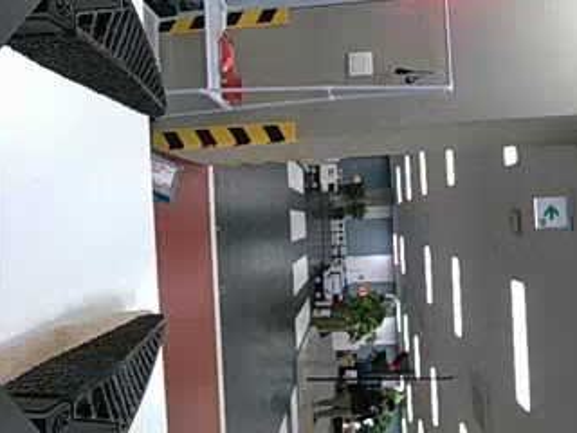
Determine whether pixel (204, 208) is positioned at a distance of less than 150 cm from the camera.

no

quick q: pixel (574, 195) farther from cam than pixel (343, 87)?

yes

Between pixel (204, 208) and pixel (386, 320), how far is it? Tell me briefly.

About 740 cm.

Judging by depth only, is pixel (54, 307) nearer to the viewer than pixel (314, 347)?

yes

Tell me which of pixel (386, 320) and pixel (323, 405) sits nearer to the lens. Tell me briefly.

It's pixel (323, 405).

